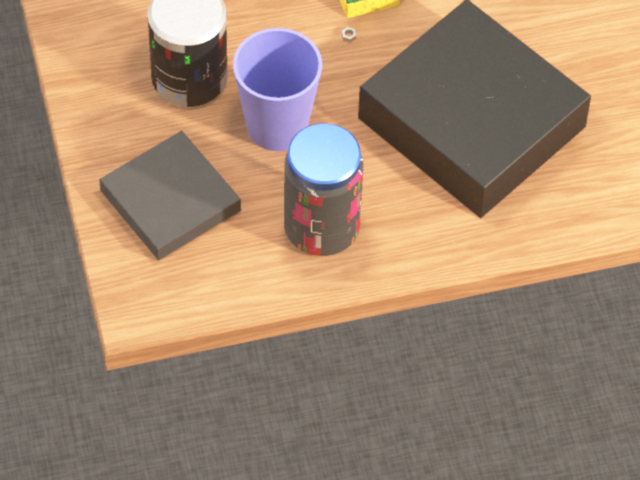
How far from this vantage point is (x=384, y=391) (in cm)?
340.4

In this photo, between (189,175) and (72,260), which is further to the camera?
(72,260)

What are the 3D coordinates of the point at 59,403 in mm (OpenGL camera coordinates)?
(-324, -203, -3388)

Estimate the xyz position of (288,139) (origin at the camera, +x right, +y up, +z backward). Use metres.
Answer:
(-0.030, 0.095, -2.590)

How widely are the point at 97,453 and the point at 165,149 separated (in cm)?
85.5

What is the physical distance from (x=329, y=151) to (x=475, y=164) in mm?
159

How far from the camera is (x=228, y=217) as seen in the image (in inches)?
100.96

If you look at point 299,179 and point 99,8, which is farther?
point 99,8

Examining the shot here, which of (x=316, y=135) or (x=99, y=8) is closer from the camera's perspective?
(x=316, y=135)

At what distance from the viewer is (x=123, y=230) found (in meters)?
2.56

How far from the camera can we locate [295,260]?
2543mm

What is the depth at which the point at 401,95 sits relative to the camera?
2579 millimetres

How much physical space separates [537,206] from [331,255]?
20.3 centimetres

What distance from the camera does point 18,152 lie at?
358.5cm

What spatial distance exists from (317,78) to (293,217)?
0.13 metres

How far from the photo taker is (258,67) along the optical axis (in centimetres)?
258.8

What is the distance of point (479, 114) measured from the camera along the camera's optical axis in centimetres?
256.9

